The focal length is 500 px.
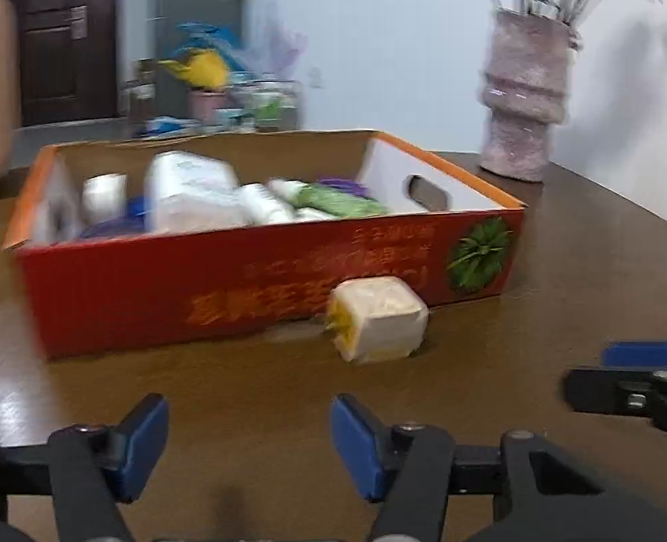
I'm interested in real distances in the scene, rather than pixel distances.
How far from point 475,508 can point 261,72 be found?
2577 mm

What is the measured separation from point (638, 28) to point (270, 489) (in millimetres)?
815

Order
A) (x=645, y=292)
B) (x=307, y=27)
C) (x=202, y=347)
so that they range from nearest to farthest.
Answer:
(x=202, y=347)
(x=645, y=292)
(x=307, y=27)

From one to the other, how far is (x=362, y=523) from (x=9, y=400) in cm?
17.5

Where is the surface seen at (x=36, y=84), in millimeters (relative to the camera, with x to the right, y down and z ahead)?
(-2564, -1701, 3651)

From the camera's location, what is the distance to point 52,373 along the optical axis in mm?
226

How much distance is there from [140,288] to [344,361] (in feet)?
0.377

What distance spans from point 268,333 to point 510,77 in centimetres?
52.3

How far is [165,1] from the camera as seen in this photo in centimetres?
246.6

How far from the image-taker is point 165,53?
261.6cm

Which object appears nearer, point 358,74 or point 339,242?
point 339,242

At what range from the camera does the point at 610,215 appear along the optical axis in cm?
59.8

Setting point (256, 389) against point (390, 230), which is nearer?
point (256, 389)

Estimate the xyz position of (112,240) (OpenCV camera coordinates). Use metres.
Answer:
(-0.103, -0.015, 0.219)

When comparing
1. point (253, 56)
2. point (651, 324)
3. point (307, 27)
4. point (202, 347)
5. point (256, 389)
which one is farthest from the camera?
point (253, 56)

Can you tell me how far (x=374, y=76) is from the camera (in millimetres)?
1470

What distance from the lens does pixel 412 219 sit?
0.288 meters

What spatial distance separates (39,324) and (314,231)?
15.2 cm

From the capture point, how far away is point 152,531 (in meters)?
0.160

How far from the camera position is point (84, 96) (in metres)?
3.912

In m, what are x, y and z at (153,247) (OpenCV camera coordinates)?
(-0.085, -0.012, 0.228)

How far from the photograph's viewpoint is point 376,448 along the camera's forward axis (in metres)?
0.102
